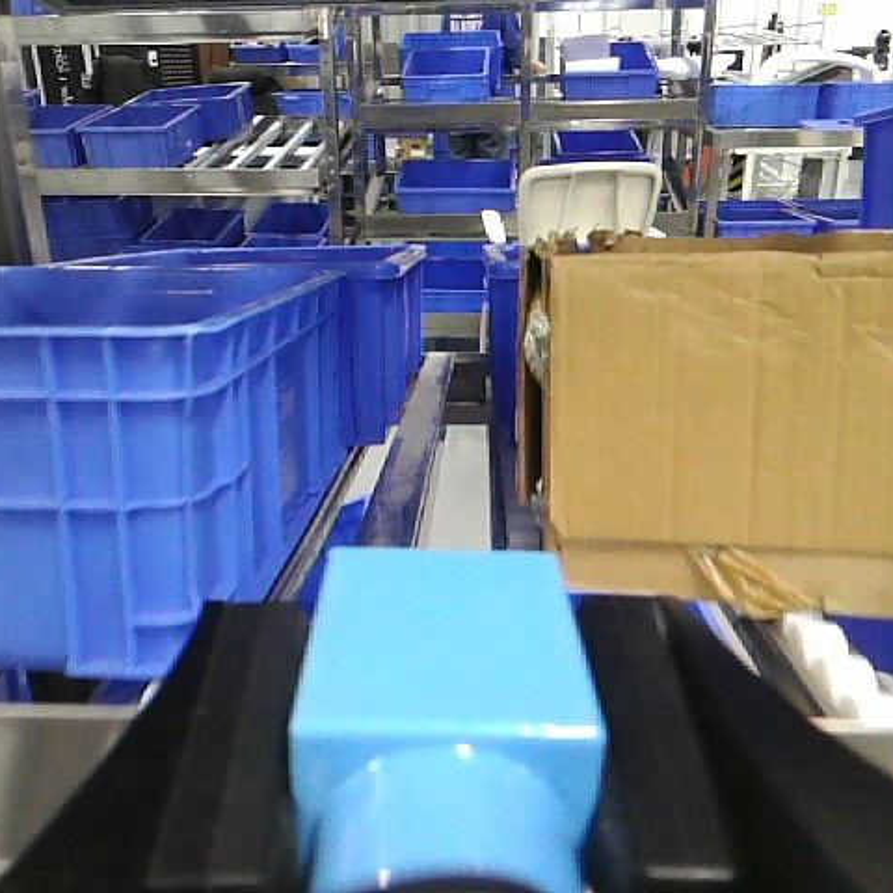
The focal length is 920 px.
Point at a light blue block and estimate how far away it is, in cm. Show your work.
Position in the image: (447, 717)
Edge pixels: (291, 719), (603, 719)
Span in the image = 603 - 291 = 312 px
Actual span ≈ 3.0 cm
Distance = focal length · actual span / span in the image = 920 · 3.0 / 312 = 8.8 cm
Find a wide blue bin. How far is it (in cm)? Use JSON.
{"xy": [82, 449], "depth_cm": 39.9}
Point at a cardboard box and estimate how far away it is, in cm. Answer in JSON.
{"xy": [791, 393], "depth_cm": 47.4}
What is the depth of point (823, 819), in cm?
7.1
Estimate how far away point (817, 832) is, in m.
0.070
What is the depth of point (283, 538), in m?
0.572
